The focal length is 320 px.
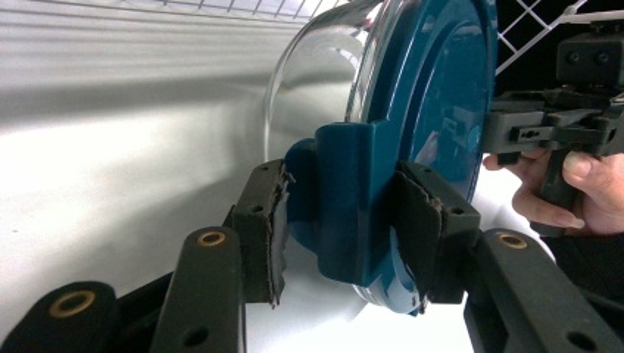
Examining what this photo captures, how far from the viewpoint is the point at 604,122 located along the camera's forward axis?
0.592 feet

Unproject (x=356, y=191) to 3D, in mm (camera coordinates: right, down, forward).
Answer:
(13, 4, 94)

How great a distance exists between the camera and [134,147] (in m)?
0.14

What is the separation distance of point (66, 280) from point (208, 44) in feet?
0.52

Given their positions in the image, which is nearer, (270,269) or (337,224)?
(270,269)

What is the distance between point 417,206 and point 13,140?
14.1cm

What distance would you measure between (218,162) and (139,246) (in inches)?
2.22

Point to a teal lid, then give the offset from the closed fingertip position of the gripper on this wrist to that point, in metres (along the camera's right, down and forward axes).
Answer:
(443, 111), offset (0.053, -0.039, 0.038)

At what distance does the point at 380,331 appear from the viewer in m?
0.18

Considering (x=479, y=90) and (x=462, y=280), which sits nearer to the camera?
(x=462, y=280)

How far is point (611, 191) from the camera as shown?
0.21 metres

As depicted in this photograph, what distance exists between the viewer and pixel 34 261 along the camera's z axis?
0.327 feet

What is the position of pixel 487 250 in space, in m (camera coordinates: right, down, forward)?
(0.036, 0.015, 0.066)

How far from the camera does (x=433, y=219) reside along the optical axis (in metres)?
0.08

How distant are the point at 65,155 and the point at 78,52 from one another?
0.198 feet

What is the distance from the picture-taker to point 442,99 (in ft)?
0.47

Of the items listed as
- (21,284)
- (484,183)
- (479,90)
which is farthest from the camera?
(484,183)

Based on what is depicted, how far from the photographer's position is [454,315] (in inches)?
8.57
